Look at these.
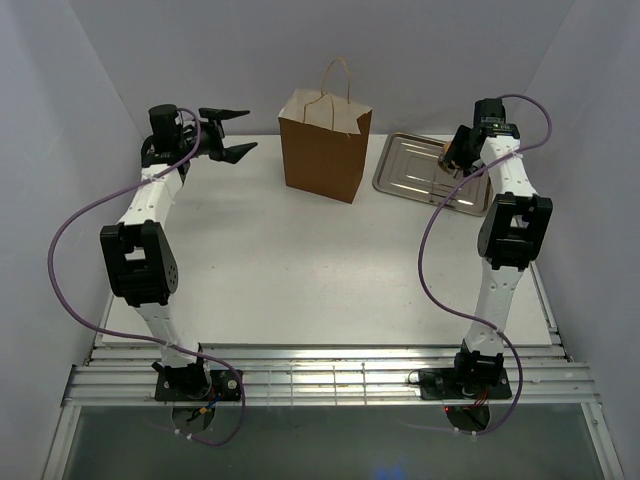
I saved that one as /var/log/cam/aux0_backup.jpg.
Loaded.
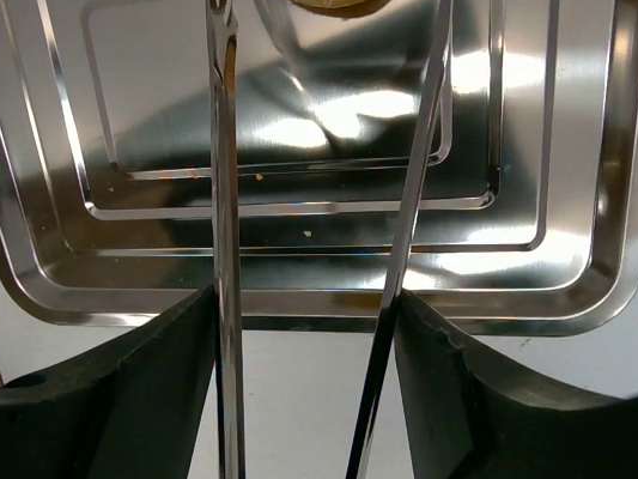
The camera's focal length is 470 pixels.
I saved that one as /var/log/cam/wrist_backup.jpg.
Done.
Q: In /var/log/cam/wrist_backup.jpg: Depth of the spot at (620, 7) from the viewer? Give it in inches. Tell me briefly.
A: About 7.4 inches.
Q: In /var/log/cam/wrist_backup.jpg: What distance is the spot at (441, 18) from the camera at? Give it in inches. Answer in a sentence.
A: I'd estimate 8.0 inches.
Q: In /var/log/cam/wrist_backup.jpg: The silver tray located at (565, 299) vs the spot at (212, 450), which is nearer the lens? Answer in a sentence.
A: The silver tray located at (565, 299) is in front.
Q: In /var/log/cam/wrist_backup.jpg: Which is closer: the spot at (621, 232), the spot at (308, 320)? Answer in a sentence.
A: The spot at (621, 232) sits closer.
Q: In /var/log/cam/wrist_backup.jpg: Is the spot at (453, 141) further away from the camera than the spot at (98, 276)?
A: No
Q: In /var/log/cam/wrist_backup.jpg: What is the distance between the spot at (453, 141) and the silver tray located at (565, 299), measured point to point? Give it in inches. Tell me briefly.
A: Roughly 3.7 inches in a straight line.
